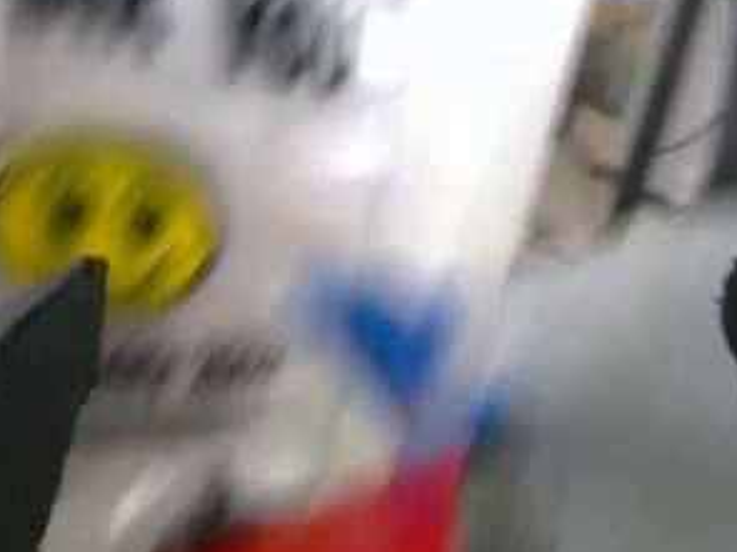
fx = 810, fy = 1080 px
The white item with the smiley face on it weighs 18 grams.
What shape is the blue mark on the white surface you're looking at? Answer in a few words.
A heart shape
Now determine: the spot at pixel column 498, row 13 or the spot at pixel column 258, row 318, which is farther from the camera? Reply in plain English.
Of the spot at pixel column 498, row 13 and the spot at pixel column 258, row 318, the camera is farther from the spot at pixel column 498, row 13.
Where along the depth axis is the smiley bag near column 138, row 188, counting from the camera? Reply in plain English.
The estimated depth of the smiley bag near column 138, row 188 from the camera is 38 centimeters.
The spot at pixel column 168, row 415 to the smiley bag near column 138, row 188, how far? Reply in plain English.
Measured point to point, the spot at pixel column 168, row 415 and the smiley bag near column 138, row 188 are 10 centimeters apart.
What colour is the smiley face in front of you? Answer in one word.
Yellow
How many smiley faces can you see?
You can see one smiley face.
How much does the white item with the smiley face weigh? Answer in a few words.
18 grams
